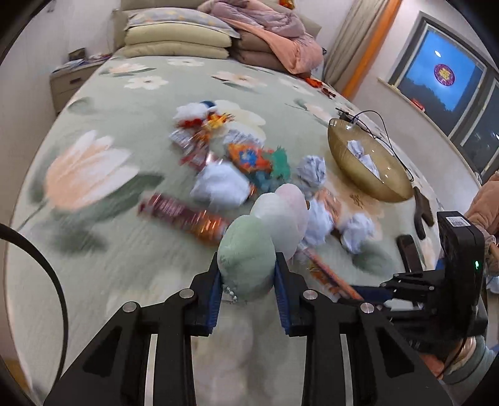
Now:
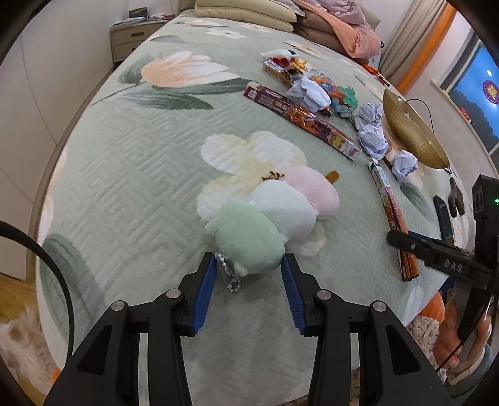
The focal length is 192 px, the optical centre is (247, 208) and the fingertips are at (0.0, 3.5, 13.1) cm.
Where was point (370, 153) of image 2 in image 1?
[312, 244]
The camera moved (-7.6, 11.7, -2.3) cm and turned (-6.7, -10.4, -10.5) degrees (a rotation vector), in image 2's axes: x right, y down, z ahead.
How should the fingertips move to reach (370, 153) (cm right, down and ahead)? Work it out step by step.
Same point in image 1: (312, 244)
Lens distortion: too large to triangulate
Estimated depth ≈ 23.9 cm
Right of the camera ≈ 18.7 cm
Down from the camera ≈ -8.3 cm
From the fingertips = (right, down, depth) − fingertips = (18.7, -8.3, 23.9) − (0.0, 3.5, 13.1) = (18.7, -11.8, 10.8) cm
Between the fingers? no
